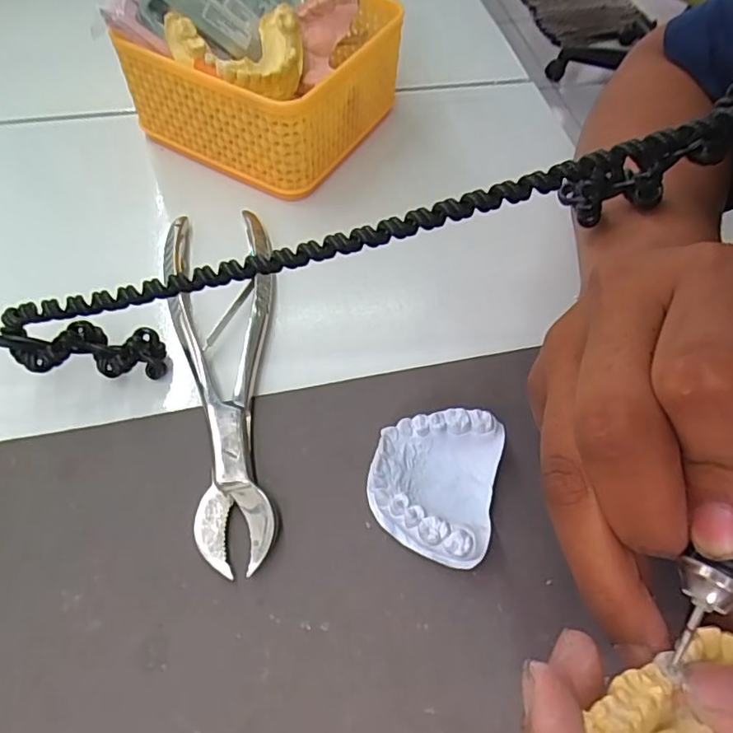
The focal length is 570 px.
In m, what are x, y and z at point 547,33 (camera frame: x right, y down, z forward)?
(0.606, -1.116, 1.917)

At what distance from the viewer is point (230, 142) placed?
1.066 feet

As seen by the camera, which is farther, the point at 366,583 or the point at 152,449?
the point at 152,449

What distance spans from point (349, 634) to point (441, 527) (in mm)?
53

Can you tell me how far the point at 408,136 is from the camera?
0.39 metres

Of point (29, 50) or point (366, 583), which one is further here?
point (29, 50)

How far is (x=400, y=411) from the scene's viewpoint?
0.27 m

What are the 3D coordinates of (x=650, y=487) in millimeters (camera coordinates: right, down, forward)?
(65, 27, 130)

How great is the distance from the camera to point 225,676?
0.20 m

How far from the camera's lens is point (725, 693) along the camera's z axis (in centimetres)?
12.6

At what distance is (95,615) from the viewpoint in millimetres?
213

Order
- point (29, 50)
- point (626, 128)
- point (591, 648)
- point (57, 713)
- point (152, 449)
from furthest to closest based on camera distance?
point (29, 50)
point (626, 128)
point (152, 449)
point (57, 713)
point (591, 648)

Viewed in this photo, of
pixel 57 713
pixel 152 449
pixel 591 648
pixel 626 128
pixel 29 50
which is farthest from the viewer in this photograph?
pixel 29 50

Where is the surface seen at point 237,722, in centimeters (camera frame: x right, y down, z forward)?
(-4.5, 12.3, 19.8)

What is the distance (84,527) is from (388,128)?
29.9cm

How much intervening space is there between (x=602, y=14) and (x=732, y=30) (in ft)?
6.88

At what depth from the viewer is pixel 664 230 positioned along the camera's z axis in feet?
0.76

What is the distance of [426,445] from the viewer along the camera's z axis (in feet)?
0.81

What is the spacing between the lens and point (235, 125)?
1.022ft

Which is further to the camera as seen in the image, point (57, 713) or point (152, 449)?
point (152, 449)

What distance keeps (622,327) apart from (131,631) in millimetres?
197

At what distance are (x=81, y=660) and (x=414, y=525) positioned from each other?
0.13 m

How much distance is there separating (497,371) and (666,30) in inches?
8.66
